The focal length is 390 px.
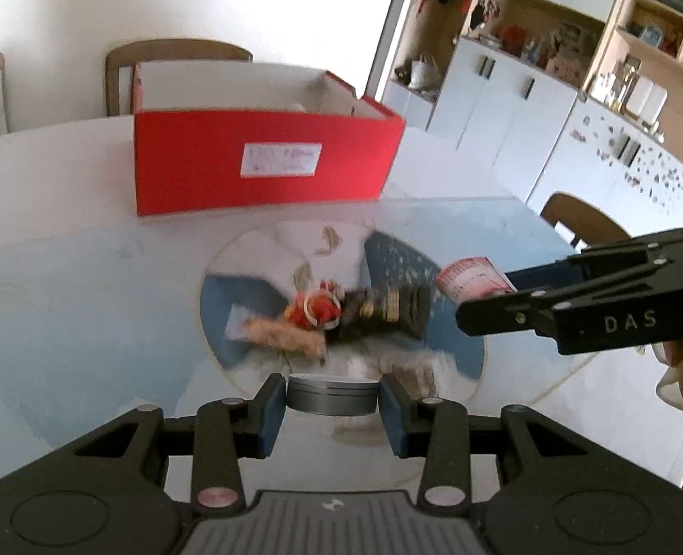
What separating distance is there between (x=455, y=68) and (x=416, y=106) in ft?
1.588

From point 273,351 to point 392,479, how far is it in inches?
4.64

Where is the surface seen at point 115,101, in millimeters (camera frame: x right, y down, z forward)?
(-667, -531, 927)

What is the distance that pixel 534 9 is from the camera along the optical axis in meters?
1.949

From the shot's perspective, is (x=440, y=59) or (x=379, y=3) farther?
(x=440, y=59)

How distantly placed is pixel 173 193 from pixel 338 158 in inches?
6.70

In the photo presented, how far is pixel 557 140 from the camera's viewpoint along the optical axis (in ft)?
6.038

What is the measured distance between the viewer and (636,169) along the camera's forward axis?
147.9 centimetres

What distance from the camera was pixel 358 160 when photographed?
40.5 cm

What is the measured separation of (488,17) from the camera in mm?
2154

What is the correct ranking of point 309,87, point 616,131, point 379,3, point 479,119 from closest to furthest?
point 309,87 < point 379,3 < point 616,131 < point 479,119

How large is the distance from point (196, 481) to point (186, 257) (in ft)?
0.899

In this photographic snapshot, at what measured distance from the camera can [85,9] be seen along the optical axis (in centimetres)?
71.2

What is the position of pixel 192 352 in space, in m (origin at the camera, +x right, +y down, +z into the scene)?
(-0.100, 0.050, 0.244)

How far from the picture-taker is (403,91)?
9.216ft

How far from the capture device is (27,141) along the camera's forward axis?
0.394 m

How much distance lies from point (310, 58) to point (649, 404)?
4.376 feet

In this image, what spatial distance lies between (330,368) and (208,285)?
11.7 centimetres

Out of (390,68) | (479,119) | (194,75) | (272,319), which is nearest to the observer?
(272,319)

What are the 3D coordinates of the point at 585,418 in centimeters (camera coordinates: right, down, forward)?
(22.3, 12.6, 28.5)

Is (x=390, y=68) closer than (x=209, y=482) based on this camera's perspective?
No

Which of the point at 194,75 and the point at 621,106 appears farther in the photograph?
the point at 621,106

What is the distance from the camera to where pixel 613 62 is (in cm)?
154.8
